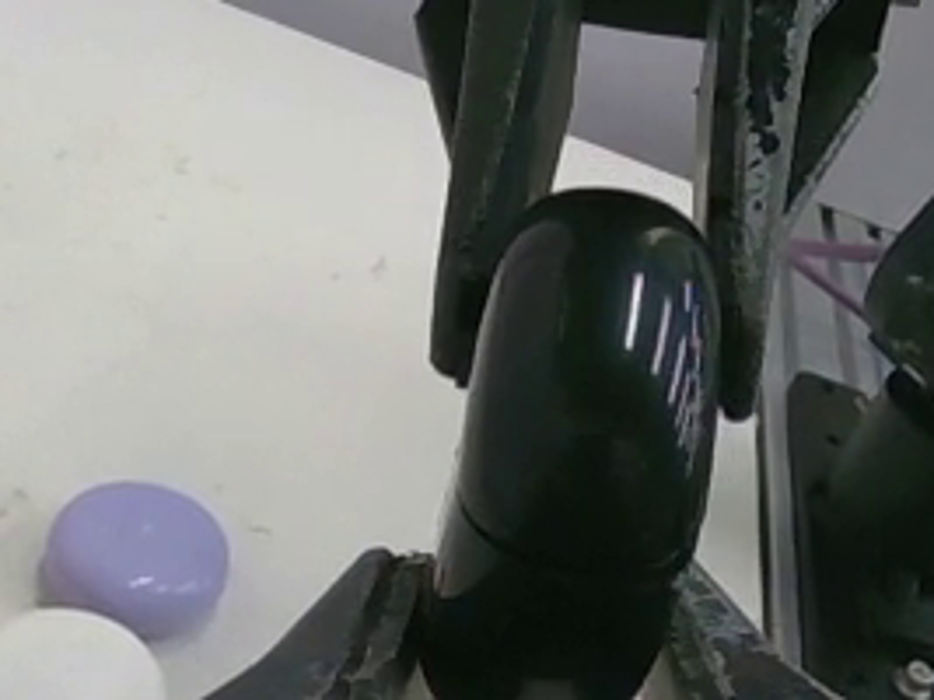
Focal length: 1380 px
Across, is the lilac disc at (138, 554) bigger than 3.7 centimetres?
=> yep
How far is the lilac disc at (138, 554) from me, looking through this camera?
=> 366 millimetres
